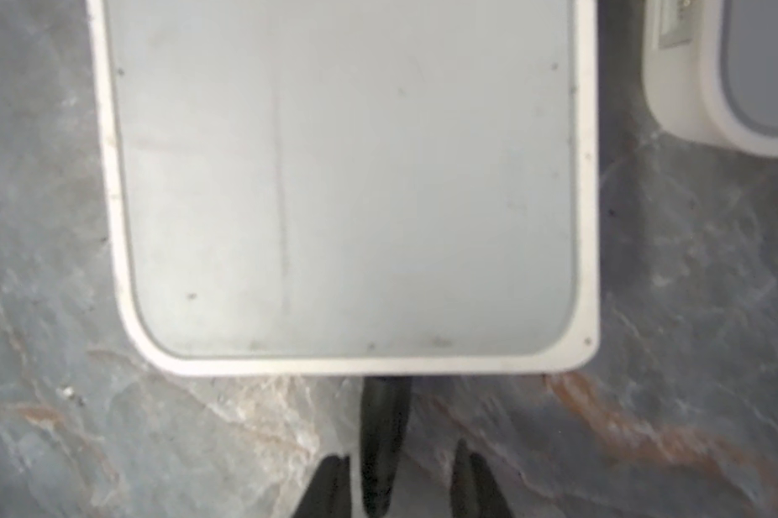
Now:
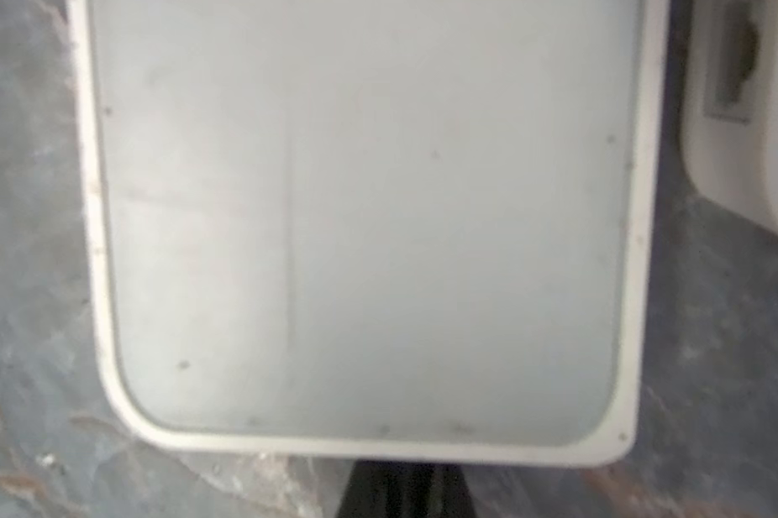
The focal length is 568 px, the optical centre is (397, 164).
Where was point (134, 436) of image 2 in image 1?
[146, 367]
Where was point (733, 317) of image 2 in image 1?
[700, 246]
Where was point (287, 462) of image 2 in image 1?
[286, 391]
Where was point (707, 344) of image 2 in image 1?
[676, 272]
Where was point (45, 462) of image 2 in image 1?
[65, 393]
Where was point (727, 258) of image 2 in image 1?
[691, 188]
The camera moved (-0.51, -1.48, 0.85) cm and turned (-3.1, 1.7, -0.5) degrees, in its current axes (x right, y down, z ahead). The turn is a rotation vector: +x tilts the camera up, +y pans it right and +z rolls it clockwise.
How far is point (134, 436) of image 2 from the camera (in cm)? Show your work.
In image 1: (146, 367)
Lens distortion: small, but non-square pixels can throw off triangulation
Estimated depth: about 10.0 cm
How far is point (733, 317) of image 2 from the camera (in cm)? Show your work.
In image 1: (700, 246)
Lens distortion: small, but non-square pixels can throw off triangulation
Estimated depth: about 9.1 cm
